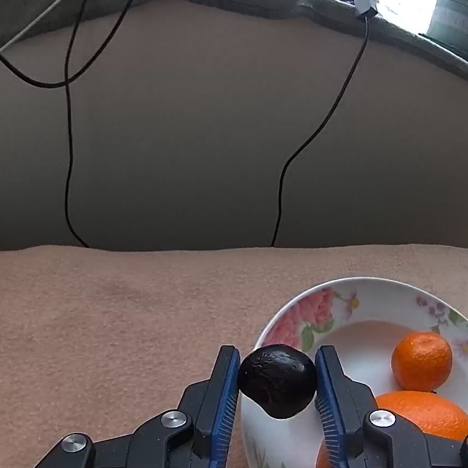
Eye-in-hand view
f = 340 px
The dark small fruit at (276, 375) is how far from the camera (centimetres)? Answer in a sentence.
Along the camera's viewing axis, the dark small fruit at (276, 375) is 11 centimetres out.
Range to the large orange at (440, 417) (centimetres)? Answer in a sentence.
The large orange at (440, 417) is at a depth of 11 centimetres.
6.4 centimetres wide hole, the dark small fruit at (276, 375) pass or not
Yes.
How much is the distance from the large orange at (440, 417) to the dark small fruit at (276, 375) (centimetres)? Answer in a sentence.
The straight-line distance between the large orange at (440, 417) and the dark small fruit at (276, 375) is 7 centimetres.
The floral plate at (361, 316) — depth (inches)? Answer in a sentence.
Along the camera's viewing axis, the floral plate at (361, 316) is 8 inches out.
